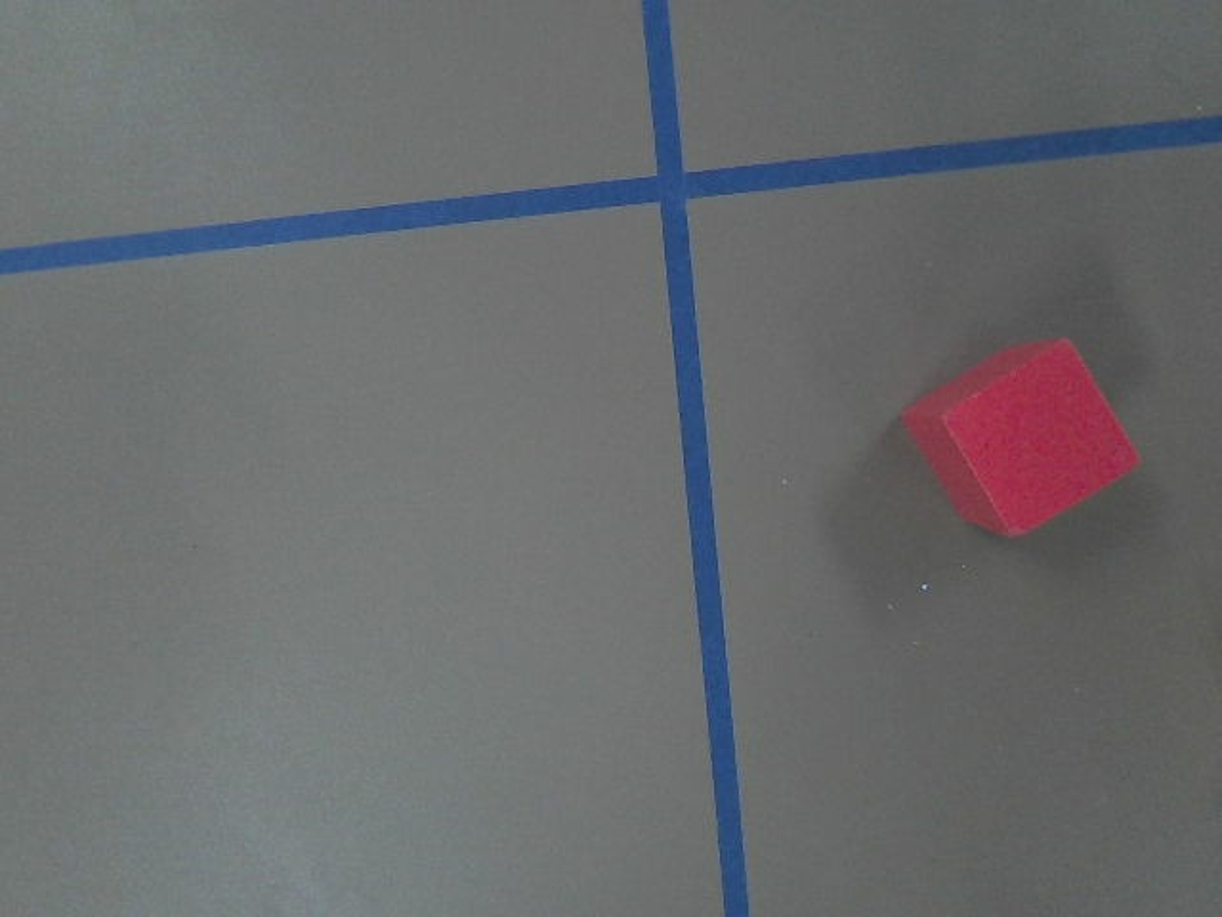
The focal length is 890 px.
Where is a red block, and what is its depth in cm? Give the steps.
Location: (1020, 438)
Edge pixels: (944, 483), (1099, 391)
Size in the image = √((1099 − 944)² + (483 − 391)²) = 180 px
Actual size ≈ 6.0 cm
Distance from the camera = focal length × actual size ÷ size in the image = 890 × 6.0 ÷ 180 = 29.7 cm
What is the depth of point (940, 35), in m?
0.332
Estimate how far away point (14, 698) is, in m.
0.369
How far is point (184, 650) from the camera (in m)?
0.364
